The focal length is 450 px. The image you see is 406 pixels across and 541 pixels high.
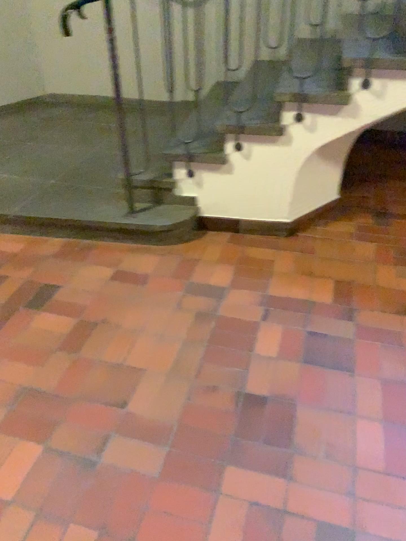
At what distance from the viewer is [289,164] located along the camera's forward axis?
2.40 metres

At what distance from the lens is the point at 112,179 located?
115 inches

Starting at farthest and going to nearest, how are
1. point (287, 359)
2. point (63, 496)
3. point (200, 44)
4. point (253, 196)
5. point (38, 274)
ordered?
point (200, 44) > point (253, 196) > point (38, 274) > point (287, 359) > point (63, 496)

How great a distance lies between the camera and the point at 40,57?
4.27m

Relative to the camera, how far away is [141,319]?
207cm

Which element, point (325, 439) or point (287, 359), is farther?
point (287, 359)

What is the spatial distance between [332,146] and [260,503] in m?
1.87

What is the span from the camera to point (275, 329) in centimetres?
200

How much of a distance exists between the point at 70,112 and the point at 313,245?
2840 millimetres

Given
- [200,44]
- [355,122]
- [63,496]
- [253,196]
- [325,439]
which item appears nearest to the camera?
[63,496]

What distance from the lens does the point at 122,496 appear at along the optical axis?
1.39 metres

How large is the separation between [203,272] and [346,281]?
734mm

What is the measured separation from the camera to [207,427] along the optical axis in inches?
62.8

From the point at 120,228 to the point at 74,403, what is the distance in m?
1.14

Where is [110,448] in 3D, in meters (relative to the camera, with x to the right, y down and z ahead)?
(-0.32, 0.63, 1.53)

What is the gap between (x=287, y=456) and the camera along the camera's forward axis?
1491 mm

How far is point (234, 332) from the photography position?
1994 millimetres

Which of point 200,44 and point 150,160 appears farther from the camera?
point 200,44

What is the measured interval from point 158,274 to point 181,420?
0.91 meters

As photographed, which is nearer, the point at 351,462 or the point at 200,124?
the point at 351,462

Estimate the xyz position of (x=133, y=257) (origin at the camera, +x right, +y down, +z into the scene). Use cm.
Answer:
(-38, -4, 248)

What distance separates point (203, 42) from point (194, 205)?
1.92 metres

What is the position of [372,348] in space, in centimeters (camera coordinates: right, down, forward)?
(72, 35, 189)
